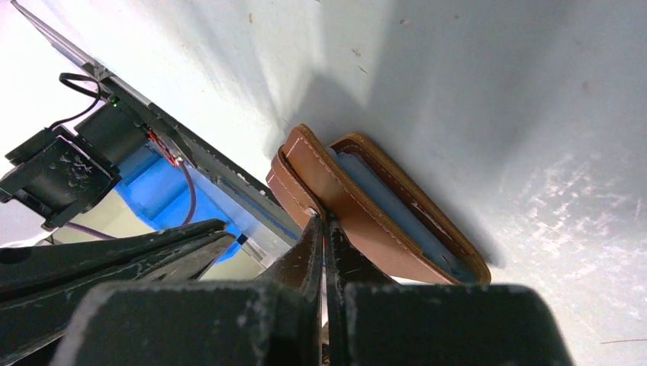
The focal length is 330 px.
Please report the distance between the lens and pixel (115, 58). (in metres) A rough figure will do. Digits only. 0.28
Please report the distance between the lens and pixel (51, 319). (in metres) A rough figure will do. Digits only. 0.11
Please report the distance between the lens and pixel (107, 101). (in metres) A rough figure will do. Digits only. 0.41
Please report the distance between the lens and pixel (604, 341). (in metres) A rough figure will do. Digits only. 0.10
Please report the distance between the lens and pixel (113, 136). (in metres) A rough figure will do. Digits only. 0.37
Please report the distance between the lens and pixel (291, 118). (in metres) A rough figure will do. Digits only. 0.13
